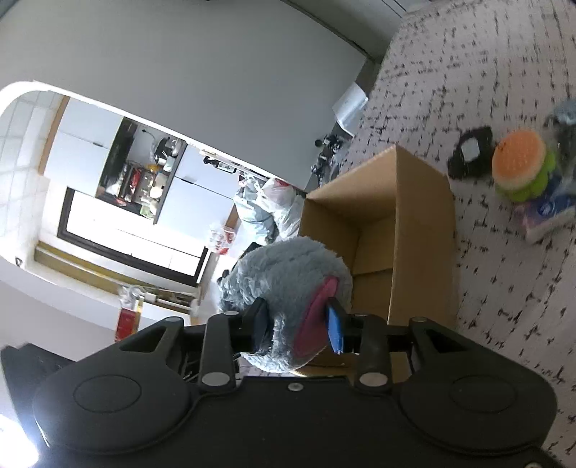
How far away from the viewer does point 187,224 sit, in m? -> 2.424 m.
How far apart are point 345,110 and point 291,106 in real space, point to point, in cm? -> 27.8 cm.
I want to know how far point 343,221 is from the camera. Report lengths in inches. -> 13.7 in.
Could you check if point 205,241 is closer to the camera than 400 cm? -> Yep.
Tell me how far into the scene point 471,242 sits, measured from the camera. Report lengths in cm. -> 21.3 cm.
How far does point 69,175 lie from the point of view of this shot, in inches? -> 73.8 in.
